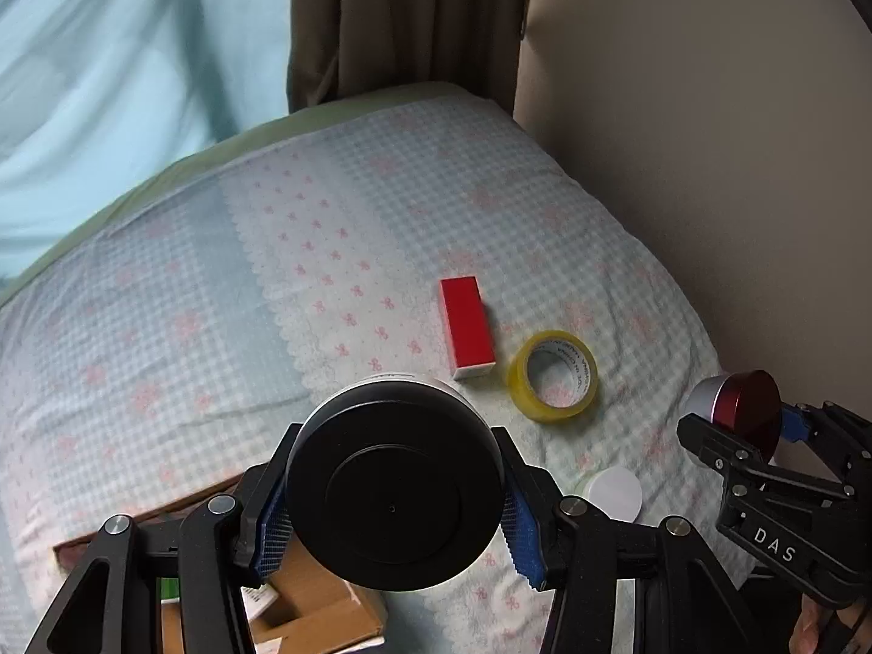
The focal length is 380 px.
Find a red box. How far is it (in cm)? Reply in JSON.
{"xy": [467, 329], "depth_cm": 38.3}
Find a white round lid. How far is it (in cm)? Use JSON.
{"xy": [615, 493], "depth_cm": 30.9}
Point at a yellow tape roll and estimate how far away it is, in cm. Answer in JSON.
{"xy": [553, 377], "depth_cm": 40.2}
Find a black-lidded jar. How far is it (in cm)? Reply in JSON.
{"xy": [393, 490], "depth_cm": 7.3}
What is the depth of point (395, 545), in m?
0.07
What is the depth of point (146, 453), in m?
0.35
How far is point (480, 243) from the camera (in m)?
0.47
